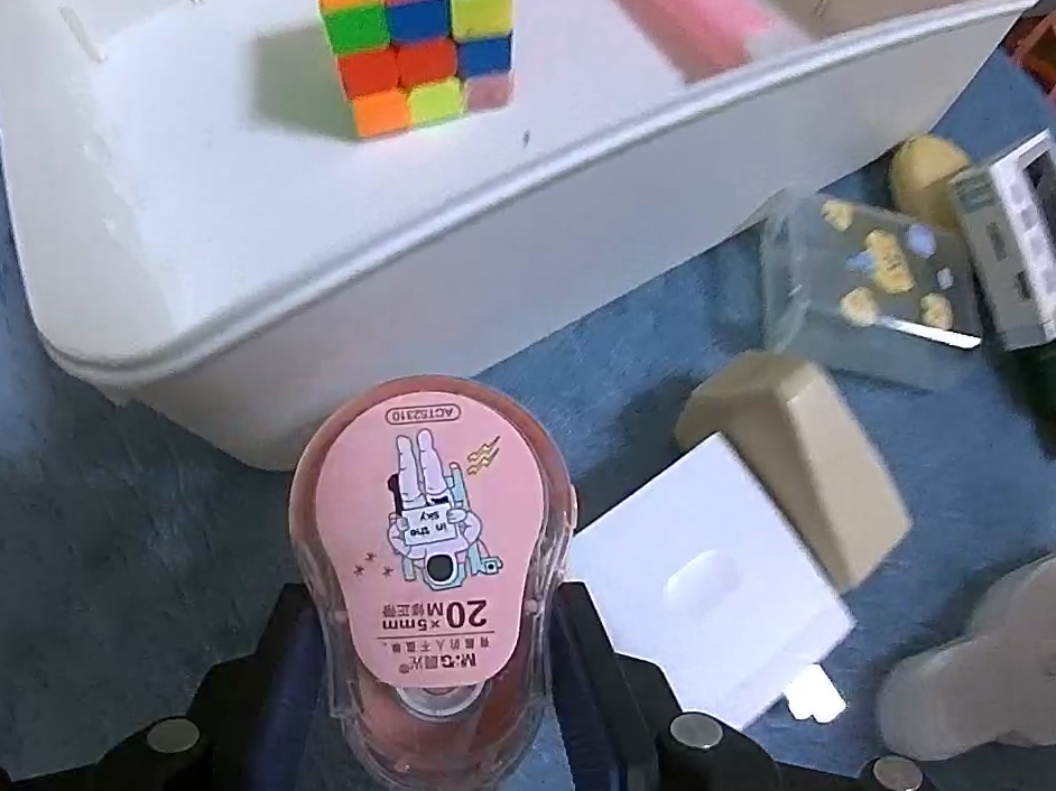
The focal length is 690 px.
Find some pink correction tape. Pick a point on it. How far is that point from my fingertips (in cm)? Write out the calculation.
Where the fingertips would meet: pixel (428, 607), depth: about 13.1 cm
Pink correction tape: pixel (429, 499), depth: about 10.9 cm
Forward = object depth - fingertip depth = 10.9 - 13.1 = -2.2 cm
Right of the fingertips: about 0.0 cm
Down from the fingertips: about -2.3 cm
Straight-line distance = sqrt(forward^2 + right^2 + down^2) = sqrt((-2.2)^2 + 0.0^2 + (-2.3)^2) = 3.2 cm
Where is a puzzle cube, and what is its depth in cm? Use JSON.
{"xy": [417, 3], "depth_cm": 17.8}
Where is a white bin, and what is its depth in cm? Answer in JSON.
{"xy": [224, 261], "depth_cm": 21.0}
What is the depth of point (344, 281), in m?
0.108
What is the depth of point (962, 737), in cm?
12.4
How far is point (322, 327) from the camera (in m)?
0.118
